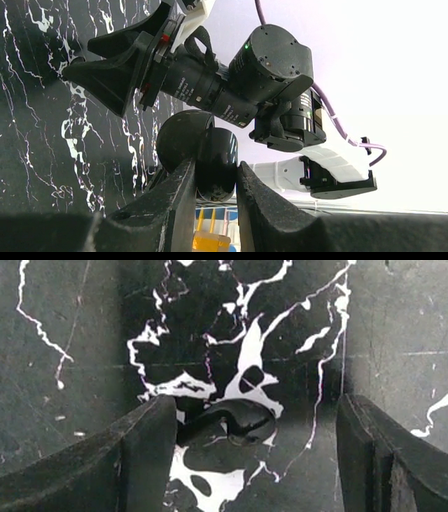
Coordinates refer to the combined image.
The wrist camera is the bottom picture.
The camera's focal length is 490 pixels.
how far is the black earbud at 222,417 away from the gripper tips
0.013 m
